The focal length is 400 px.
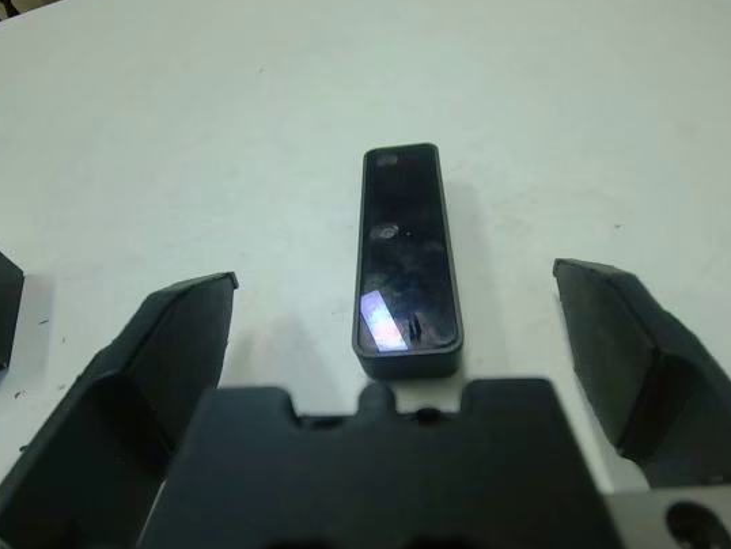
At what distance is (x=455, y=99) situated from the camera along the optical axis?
0.20 meters

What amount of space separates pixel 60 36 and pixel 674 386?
0.52m

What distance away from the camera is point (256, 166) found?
187 mm

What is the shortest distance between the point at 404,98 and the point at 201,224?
0.12 m

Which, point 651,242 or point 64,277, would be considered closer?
point 651,242

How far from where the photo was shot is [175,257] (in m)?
0.15

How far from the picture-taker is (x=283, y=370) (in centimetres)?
11.5

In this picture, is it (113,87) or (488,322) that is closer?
(488,322)

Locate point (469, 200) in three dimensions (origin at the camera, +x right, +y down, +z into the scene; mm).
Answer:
(39, -28, 151)

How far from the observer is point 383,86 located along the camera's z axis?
0.22 m

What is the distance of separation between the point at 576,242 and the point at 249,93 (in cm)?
19.8

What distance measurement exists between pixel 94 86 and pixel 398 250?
281 mm

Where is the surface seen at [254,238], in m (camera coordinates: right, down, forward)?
(-0.041, -0.013, 0.154)

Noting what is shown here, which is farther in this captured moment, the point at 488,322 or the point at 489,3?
the point at 489,3

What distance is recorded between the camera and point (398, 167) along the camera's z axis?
0.14m

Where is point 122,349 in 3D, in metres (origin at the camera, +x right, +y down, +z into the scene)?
(-0.046, 0.014, 0.079)

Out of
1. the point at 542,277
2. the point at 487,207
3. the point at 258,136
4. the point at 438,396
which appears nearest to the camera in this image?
the point at 438,396

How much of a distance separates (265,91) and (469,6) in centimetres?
15.5

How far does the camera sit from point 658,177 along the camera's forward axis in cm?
14.3

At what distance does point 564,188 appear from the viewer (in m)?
0.15

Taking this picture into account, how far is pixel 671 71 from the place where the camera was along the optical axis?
0.19 meters

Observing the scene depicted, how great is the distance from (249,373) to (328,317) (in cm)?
2.8

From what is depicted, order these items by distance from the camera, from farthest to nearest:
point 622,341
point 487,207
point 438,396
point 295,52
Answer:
point 295,52, point 487,207, point 438,396, point 622,341
